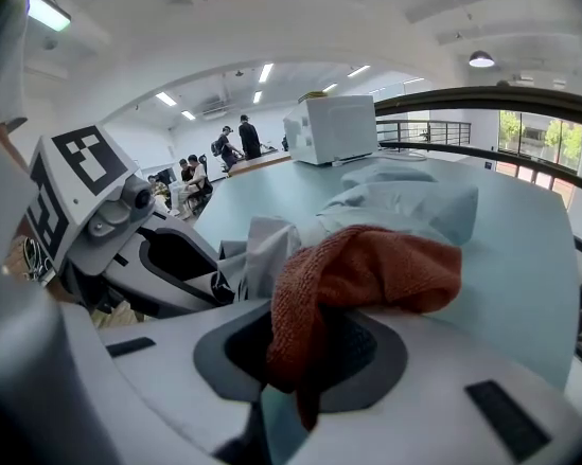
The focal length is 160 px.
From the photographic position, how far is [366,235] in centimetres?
8.8

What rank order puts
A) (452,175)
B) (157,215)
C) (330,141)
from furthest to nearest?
(330,141)
(452,175)
(157,215)

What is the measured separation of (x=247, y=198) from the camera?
1.475 ft

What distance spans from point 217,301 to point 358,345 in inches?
4.34

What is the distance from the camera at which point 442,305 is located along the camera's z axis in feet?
0.218

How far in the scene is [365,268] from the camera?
8.7 cm

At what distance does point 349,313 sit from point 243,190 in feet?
1.829

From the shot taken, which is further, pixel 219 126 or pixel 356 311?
pixel 219 126

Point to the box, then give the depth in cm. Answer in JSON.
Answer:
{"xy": [330, 129], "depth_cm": 49.7}

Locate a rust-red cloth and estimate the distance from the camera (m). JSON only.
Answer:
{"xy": [358, 274], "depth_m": 0.087}

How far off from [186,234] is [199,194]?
3.609 meters

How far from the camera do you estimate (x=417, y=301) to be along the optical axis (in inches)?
2.81

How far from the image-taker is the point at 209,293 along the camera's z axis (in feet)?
0.418

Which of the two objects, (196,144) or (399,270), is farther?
(196,144)

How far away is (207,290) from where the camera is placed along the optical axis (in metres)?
0.129

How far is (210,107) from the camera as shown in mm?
4515

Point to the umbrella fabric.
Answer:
[397, 210]

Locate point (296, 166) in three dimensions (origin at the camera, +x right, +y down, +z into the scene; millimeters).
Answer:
(22, -305, 705)

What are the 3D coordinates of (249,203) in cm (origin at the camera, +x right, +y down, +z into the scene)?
(-10.8, -7.3, 40.6)

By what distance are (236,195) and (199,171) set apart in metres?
3.293
